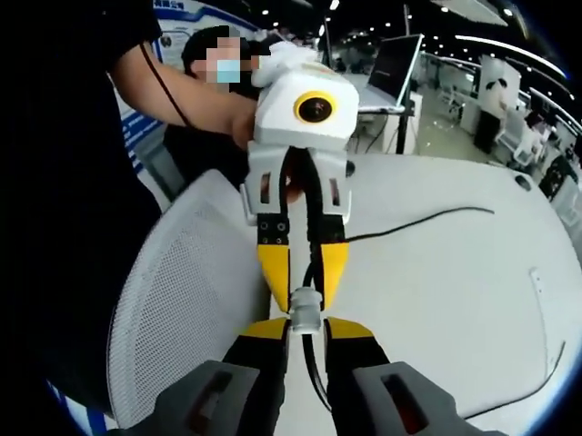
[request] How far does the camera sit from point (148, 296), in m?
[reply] ~0.164 m
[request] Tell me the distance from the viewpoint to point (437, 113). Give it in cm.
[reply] ~279.7 cm
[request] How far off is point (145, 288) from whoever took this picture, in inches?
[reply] ~6.5 in
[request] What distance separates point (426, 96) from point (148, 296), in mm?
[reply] ~5785 mm
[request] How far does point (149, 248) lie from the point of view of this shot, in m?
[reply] ~0.183 m
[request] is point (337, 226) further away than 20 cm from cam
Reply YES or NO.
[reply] NO
